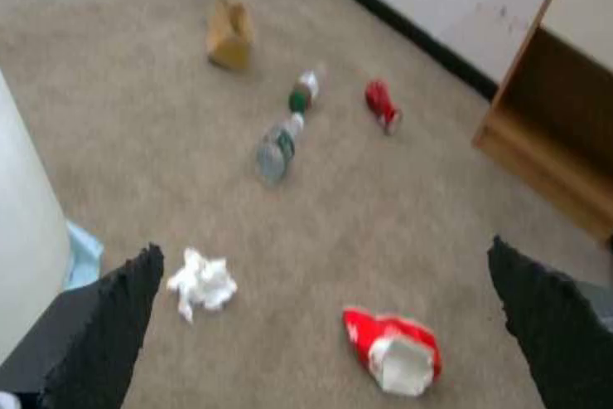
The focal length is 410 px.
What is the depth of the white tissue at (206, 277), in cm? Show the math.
Physical size ≈ 7.7 cm
Edges: (178, 291), (226, 268)
Size in the image = sqrt((226 - 178)^2 + (291 - 268)^2) = 53 px
Distance from the camera = focal length * physical size / size in the image = 410 * 7.7 / 53 = 59.6 cm
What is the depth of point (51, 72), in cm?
80.0
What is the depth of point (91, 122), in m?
0.758
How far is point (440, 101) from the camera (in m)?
1.257
